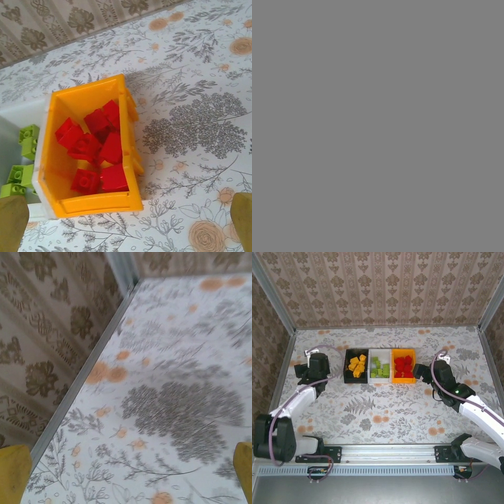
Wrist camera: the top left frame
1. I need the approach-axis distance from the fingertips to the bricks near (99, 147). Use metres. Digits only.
0.188
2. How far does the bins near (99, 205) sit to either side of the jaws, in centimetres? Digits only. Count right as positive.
-3.5
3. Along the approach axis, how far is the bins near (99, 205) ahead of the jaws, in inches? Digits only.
4.8
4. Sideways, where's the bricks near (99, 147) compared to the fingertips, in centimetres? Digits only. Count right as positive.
-4.0
